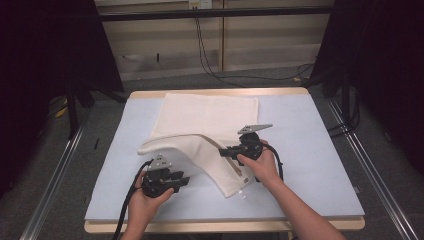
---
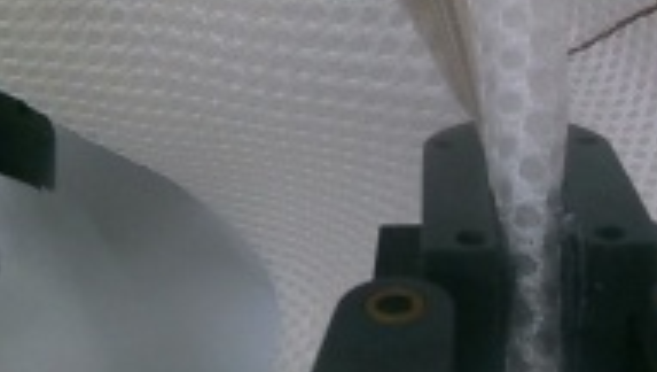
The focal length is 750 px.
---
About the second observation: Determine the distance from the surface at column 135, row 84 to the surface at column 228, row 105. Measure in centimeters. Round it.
2 centimeters
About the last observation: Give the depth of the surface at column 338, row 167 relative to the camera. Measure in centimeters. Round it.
14 centimeters
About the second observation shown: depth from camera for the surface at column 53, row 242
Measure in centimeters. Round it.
25 centimeters
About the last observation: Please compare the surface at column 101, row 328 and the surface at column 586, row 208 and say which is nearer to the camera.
the surface at column 586, row 208
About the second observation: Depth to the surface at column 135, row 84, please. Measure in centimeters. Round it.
15 centimeters
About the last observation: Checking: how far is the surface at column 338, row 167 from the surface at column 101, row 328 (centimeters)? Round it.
11 centimeters
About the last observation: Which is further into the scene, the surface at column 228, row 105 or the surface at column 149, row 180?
the surface at column 149, row 180
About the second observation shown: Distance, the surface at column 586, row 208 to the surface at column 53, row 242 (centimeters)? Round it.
21 centimeters
